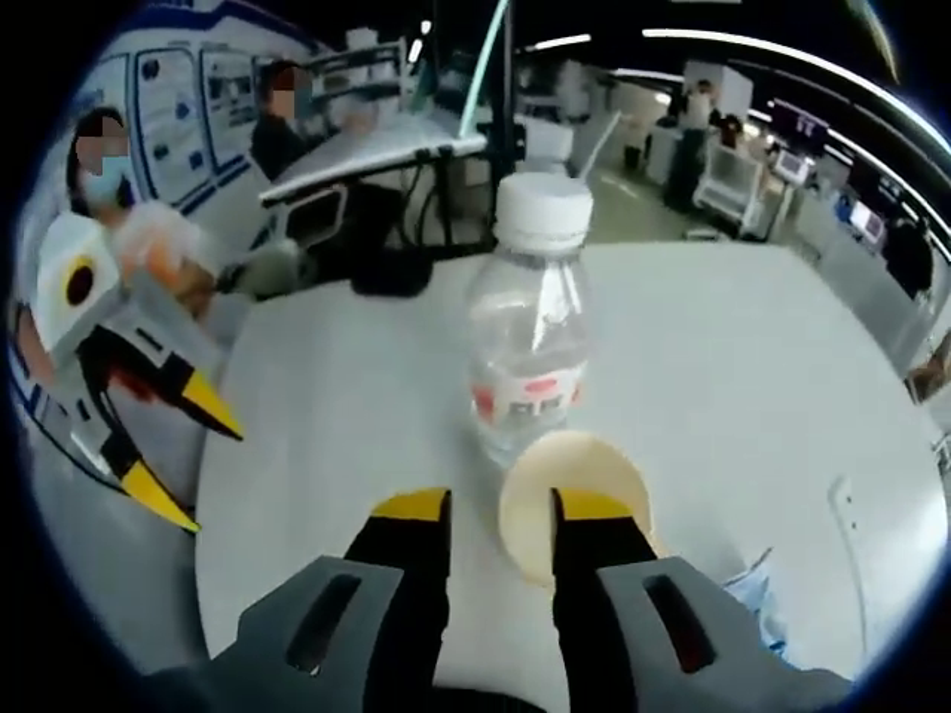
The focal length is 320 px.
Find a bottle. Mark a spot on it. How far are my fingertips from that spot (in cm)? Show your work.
Where the fingertips would meet: at (516, 477), depth: about 12.8 cm
Bottle: at (526, 293), depth: about 11.0 cm
Ahead = object depth - fingertip depth = 11.0 - 12.8 = -1.8 cm
Right of the fingertips: about 0.2 cm
Down from the fingertips: about -7.5 cm
Distance = sqrt(ahead^2 + right^2 + down^2) = sqrt((-1.8)^2 + 0.2^2 + (-7.5)^2) = 7.7 cm
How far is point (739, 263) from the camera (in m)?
0.425
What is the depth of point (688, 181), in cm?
233.7
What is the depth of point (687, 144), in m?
2.163
